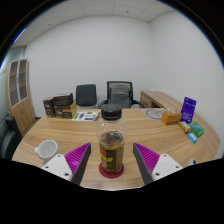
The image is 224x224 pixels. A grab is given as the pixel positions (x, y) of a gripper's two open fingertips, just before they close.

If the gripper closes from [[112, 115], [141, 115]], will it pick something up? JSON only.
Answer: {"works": false, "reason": "finger_hits_object"}

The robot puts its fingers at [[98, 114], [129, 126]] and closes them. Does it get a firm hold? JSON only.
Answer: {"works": true}

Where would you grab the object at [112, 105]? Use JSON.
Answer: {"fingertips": [[94, 123], [128, 123]]}

